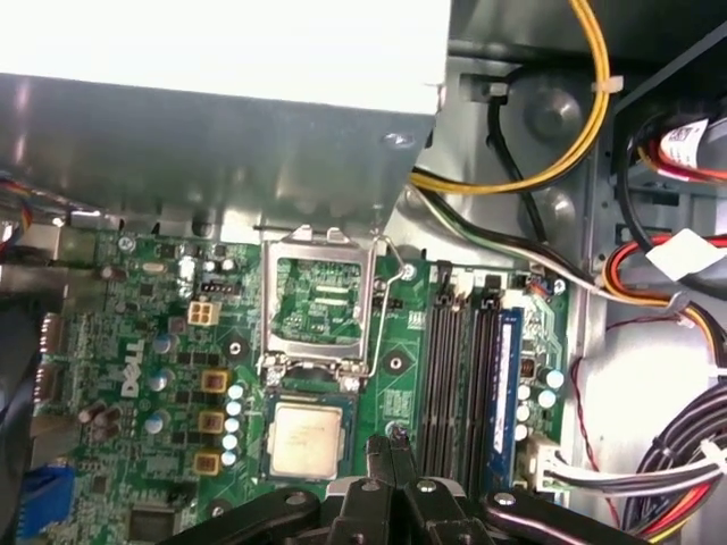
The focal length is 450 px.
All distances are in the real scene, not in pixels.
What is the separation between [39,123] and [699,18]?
234 millimetres

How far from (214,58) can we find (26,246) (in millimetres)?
154

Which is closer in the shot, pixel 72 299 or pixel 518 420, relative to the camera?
pixel 72 299

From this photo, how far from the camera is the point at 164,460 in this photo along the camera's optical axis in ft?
0.676

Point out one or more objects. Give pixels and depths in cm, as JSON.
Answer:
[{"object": "motherboard", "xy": [399, 330], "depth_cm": 21.3}]

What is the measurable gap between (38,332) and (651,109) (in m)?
0.263

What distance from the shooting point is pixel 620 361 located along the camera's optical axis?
22.7 cm

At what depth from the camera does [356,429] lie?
8.25 inches

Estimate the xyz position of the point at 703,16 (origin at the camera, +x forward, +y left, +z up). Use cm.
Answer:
(17.9, -13.7, 10.5)

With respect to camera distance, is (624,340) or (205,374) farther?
(624,340)

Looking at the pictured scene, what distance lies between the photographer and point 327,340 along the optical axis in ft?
0.696

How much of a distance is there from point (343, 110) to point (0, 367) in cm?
15.1

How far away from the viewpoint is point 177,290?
21.1cm

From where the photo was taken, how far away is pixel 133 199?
173mm

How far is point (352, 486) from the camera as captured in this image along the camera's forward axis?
0.351 feet

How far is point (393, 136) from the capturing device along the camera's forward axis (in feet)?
0.279

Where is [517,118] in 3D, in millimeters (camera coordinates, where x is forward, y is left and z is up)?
(231, -79, 83)

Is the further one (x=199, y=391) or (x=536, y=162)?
(x=536, y=162)
